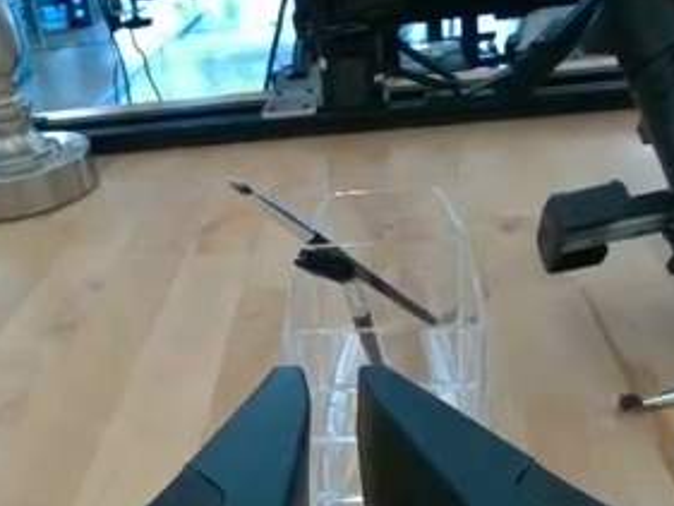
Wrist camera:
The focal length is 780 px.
### what is distance of the tray @ 423,264 to the camera
Measure in inches.
roughly 18.8 inches

### Estimate the camera's range to the point at 56,274. Measure in inches.
roughly 19.9 inches

### What is the depth value of the point at 291,101 in inches?
roughly 28.9 inches

